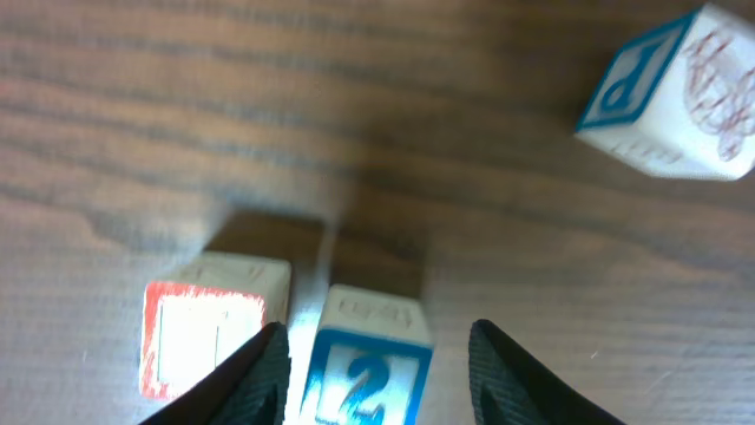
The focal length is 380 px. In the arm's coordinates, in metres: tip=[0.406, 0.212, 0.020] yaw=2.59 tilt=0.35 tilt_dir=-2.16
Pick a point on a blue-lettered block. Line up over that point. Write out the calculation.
Blue-lettered block: at (373, 344)
Going straight down, the gripper lands at: (373, 351)
Offset right in the image ≈ 0.000 m
Offset up in the image ≈ 0.002 m
Image right, in the arm's axes = (cos(yaw), sin(yaw)) = (cos(2.59), sin(2.59)) = (-0.852, 0.524)
Image up, in the arm's axes = (-sin(yaw), cos(yaw)) = (-0.524, -0.852)
Move = offset right * image right + offset up * image up = 0.000 * (-0.852, 0.524) + 0.002 * (-0.524, -0.852) = (-0.001, -0.002) m
Goal = tip + move = (0.406, 0.212) + (-0.001, -0.002) = (0.405, 0.210) m
Length of the move = sqrt((-0.001)^2 + (-0.002)^2) = 0.002 m
Lined up to begin with (within 0.02 m)? 0.002 < 0.02, so yes
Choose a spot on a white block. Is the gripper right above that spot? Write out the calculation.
White block: at (669, 113)
Going straight down, the gripper lands at: (373, 351)
Offset right in the image ≈ 0.068 m
Offset up in the image ≈ 0.059 m
Image right, in the arm's axes = (cos(yaw), sin(yaw)) = (cos(2.59), sin(2.59)) = (-0.852, 0.524)
Image up, in the arm's axes = (-sin(yaw), cos(yaw)) = (-0.524, -0.852)
Move = offset right * image right + offset up * image up = 0.068 * (-0.852, 0.524) + 0.059 * (-0.524, -0.852) = (-0.089, -0.015) m
Goal = tip + move = (0.406, 0.212) + (-0.089, -0.015) = (0.317, 0.197) m
Length of the move = sqrt((-0.089)^2 + (-0.015)^2) = 0.090 m
Lined up (within 0.02 m)? 0.090 >= 0.02, so no
